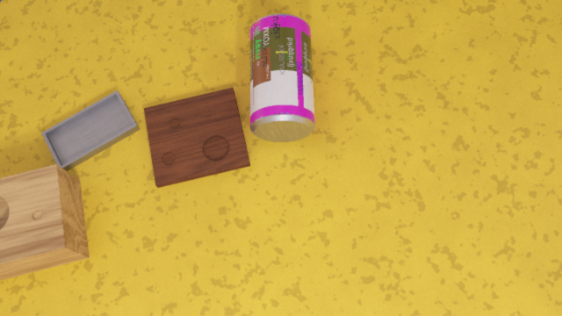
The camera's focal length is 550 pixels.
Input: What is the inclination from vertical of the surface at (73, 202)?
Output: 0°
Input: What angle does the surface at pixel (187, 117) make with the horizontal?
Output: 0°
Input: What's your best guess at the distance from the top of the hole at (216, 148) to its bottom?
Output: 6 mm
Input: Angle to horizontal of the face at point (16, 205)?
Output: 0°
